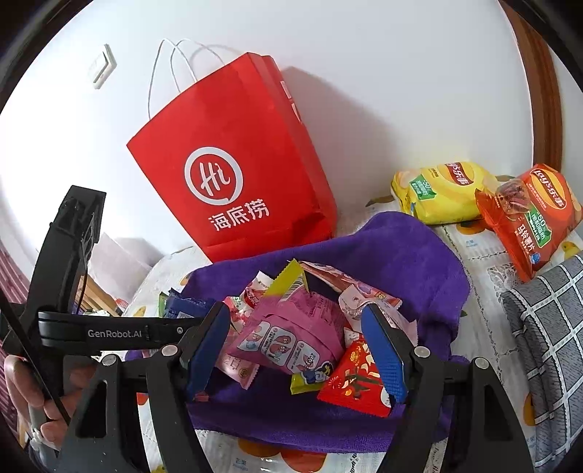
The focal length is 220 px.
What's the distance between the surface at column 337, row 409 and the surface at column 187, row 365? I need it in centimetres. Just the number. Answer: 13.8
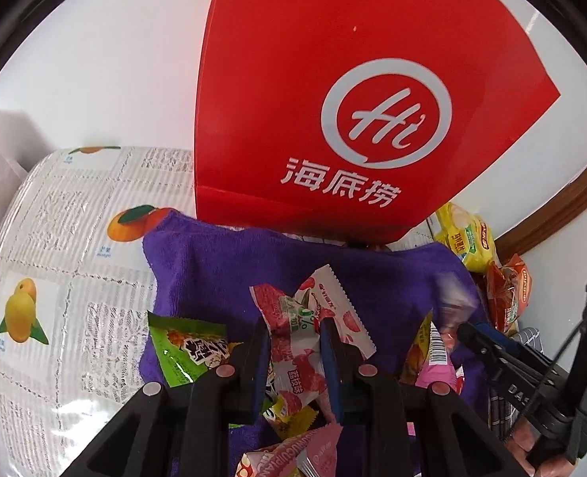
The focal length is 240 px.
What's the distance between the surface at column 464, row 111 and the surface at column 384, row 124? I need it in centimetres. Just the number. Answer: 5.7
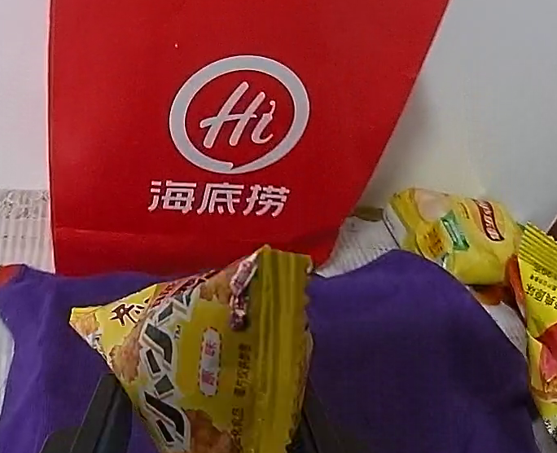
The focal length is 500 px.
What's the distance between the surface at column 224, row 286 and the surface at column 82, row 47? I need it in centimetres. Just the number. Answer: 20.6
